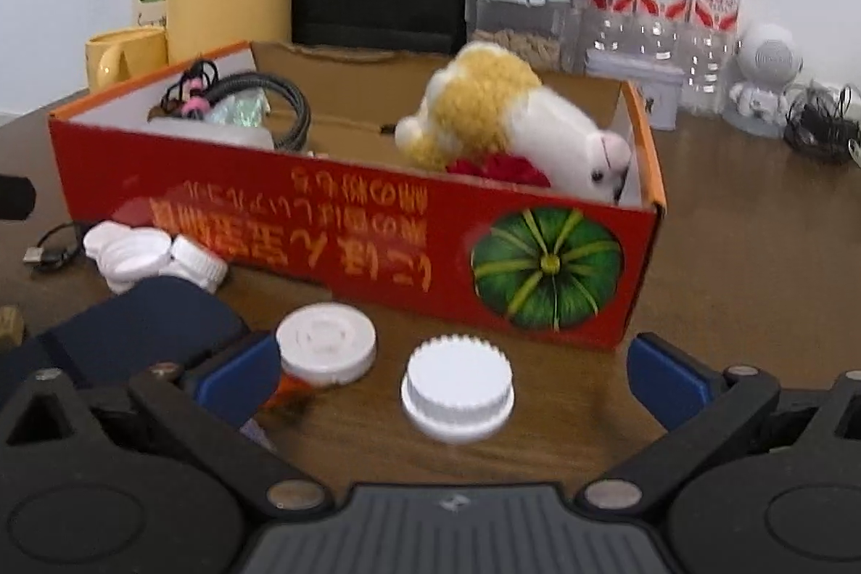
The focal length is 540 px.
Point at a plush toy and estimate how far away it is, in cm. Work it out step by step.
Pixel: (485, 106)
Edges: (423, 100), (619, 135)
Apparent span = sqrt((619 - 423)**2 + (135 - 100)**2) = 199 px
True span ~ 10.7 cm
Depth = focal length * true span / apparent span = 540 * 10.7 / 199 = 29.0 cm
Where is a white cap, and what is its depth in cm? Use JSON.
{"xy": [457, 394], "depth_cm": 17.6}
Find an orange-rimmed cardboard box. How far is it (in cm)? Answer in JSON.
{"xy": [465, 249], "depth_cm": 21.1}
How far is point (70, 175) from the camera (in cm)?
25.7
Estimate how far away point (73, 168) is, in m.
0.254
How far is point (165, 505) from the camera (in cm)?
4.8
